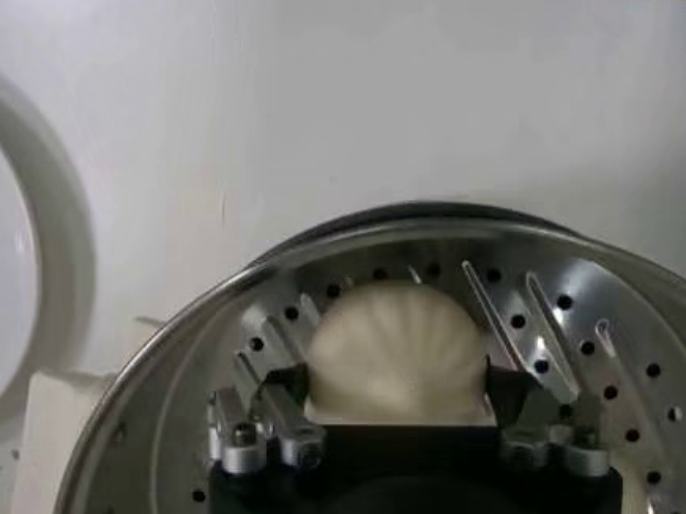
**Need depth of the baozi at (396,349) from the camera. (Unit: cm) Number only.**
23.0

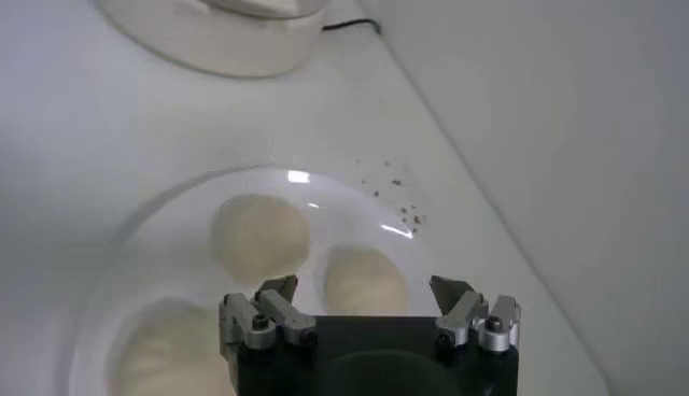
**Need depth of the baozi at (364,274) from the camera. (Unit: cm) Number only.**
35.4

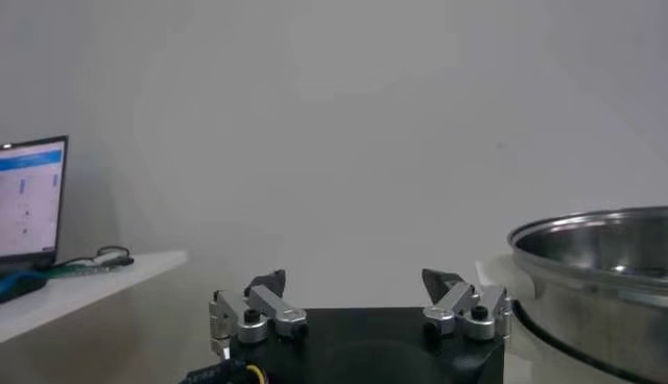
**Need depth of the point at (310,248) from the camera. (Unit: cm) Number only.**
68.1

